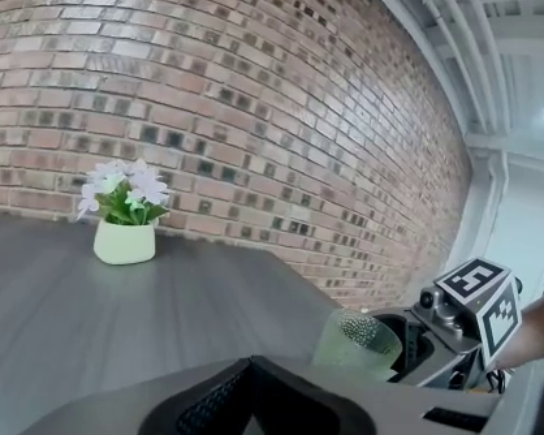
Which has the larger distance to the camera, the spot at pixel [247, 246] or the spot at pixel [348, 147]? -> spot at pixel [348, 147]
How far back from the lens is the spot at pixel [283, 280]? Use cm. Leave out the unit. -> 50.0
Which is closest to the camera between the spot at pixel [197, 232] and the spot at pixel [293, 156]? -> spot at pixel [197, 232]
